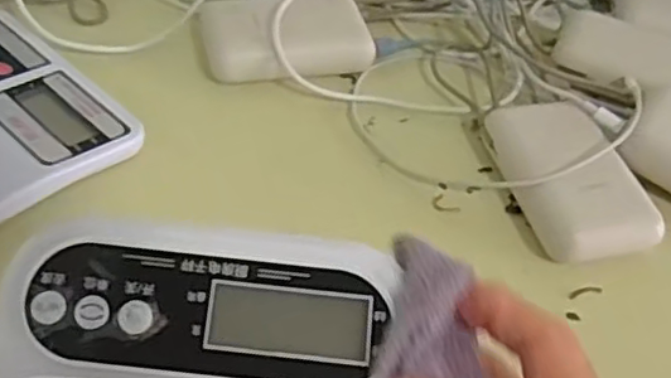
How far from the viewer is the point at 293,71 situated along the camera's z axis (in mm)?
462

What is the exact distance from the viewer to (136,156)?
0.420 meters

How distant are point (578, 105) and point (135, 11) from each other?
29.0cm

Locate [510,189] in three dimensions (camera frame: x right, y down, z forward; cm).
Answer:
(9.6, 0.0, 43.2)

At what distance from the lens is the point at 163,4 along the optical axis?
518mm

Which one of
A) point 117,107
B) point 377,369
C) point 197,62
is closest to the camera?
point 377,369

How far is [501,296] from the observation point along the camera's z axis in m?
0.259

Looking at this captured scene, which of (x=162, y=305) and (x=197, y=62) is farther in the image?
(x=197, y=62)

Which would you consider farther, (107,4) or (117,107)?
(107,4)

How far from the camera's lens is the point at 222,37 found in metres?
0.471

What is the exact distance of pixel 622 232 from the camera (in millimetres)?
400

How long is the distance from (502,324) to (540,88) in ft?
0.841

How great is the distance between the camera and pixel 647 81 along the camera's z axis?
1.563ft

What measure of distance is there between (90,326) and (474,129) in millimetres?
287

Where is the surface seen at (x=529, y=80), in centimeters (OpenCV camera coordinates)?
(11.8, -6.7, 48.1)

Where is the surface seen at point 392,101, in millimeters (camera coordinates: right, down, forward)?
(35, -54, 477)

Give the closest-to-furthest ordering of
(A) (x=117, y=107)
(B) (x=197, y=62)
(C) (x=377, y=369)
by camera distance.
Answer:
(C) (x=377, y=369) < (A) (x=117, y=107) < (B) (x=197, y=62)

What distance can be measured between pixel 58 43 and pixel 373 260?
29.3 centimetres

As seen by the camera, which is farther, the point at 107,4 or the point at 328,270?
the point at 107,4

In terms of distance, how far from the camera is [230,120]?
447 millimetres

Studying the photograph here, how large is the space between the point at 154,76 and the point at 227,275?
23.8 cm

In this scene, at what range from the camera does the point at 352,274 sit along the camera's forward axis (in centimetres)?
26.2

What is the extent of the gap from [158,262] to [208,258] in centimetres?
1.7
